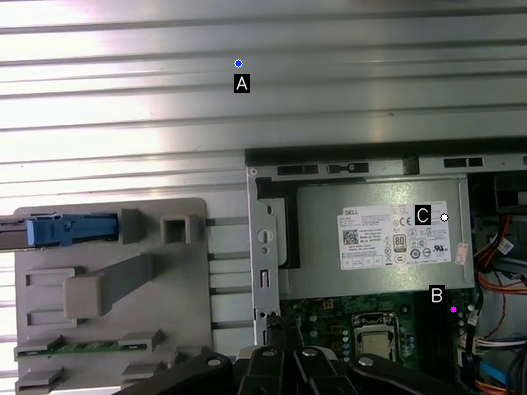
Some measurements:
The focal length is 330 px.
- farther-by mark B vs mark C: 13.1 cm
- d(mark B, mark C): 19.0 cm
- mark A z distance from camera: 38.5 cm
